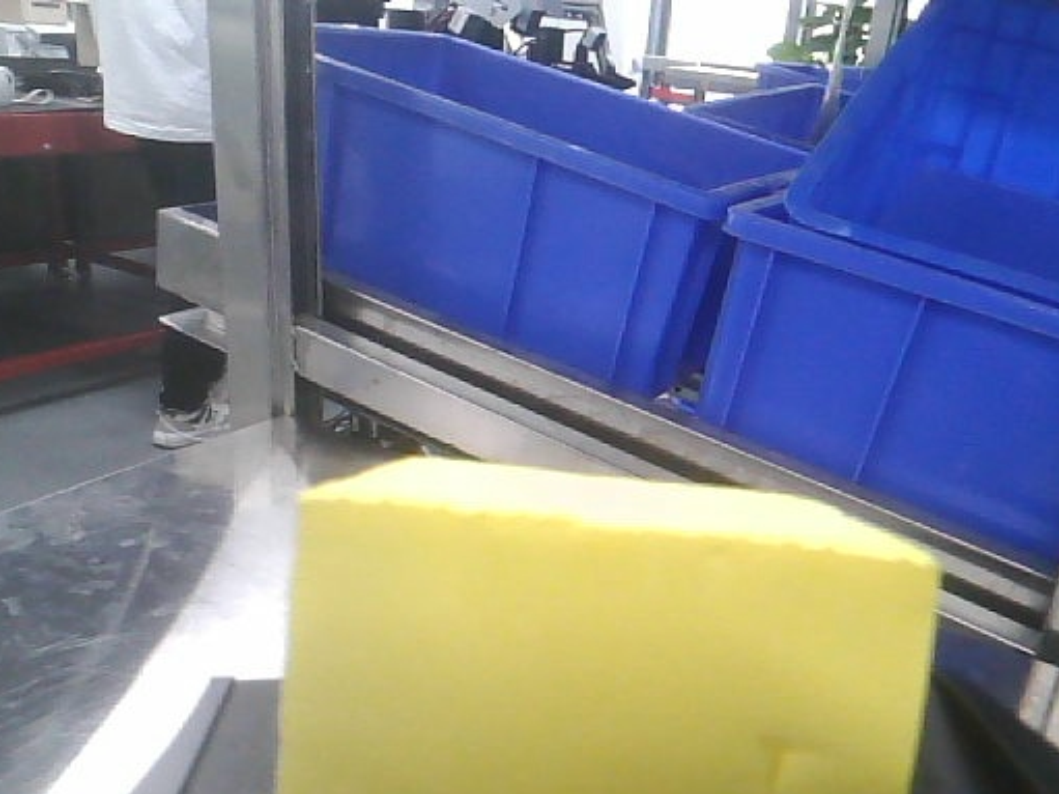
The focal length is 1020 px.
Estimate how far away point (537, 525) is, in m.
0.08
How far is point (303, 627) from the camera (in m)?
0.09
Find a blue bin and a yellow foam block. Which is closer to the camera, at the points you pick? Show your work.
Blue bin: pixel (514, 197), depth ≈ 76.3 cm
Yellow foam block: pixel (604, 716), depth ≈ 8.3 cm
Comparison: 8.3 < 76.3
Answer: yellow foam block
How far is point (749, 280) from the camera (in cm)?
69.2
